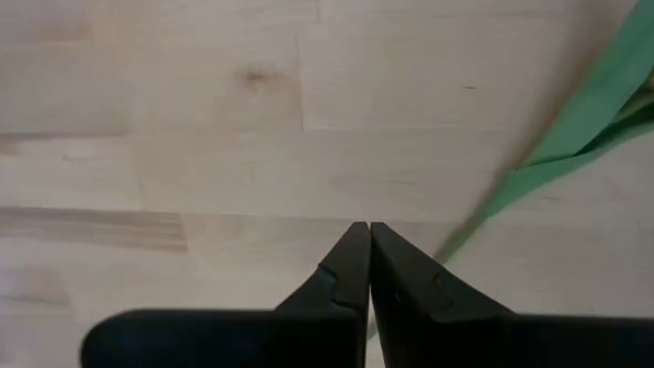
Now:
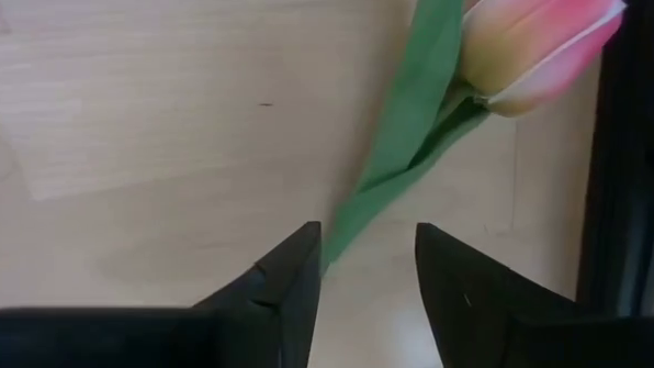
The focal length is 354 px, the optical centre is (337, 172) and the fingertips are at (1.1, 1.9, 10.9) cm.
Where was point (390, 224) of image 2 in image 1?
[544, 199]
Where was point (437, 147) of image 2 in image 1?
[609, 141]
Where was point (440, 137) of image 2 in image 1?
[615, 133]
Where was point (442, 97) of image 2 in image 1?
[627, 97]
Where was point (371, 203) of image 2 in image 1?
[533, 178]
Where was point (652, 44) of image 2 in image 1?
out of view
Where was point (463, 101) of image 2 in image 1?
[646, 106]
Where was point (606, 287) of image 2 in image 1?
out of view
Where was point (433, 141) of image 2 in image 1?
[608, 135]
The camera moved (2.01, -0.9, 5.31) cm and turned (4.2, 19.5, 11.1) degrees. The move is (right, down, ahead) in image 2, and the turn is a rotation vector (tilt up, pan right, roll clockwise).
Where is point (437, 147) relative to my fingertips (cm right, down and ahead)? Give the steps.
In image 1: (609, 141)
Lens distortion: small
Without the rotation = (609, 141) rotated by (-4.2, -19.5, -11.1) degrees = (445, 138)
Disparity in y = 138 - 147 = -9 px, too small to triangulate
Depth by eye ≈ 13.1 cm
Right of the camera = (x - centre x) · depth / focal length = (437 - 337) · 13.1 / 354 = 3.7 cm
Down from the camera = (y - centre y) · depth / focal length = (147 - 172) · 13.1 / 354 = -0.9 cm
Offset = (right, down, depth) - fingertips = (3.7, -0.9, 13.1) - (1.1, 1.9, 10.9) = (2.6, -2.8, 2.2) cm
Between the fingers? no
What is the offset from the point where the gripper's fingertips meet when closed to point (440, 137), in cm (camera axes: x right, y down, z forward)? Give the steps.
In image 1: (615, 133)
Lens distortion: small
Without the rotation = (615, 133) rotated by (-4.2, -19.5, -11.1) degrees = (448, 130)
Disparity in x = 448 - 440 = 8 px, too small to triangulate
Depth by eye ≈ 13.0 cm
Right of the camera = (x - centre x) · depth / focal length = (440 - 337) · 13.0 / 354 = 3.8 cm
Down from the camera = (y - centre y) · depth / focal length = (137 - 172) · 13.0 / 354 = -1.3 cm
Offset = (right, down, depth) - fingertips = (3.8, -1.3, 13.0) - (1.1, 1.9, 10.9) = (2.7, -3.2, 2.1) cm
Between the fingers? no
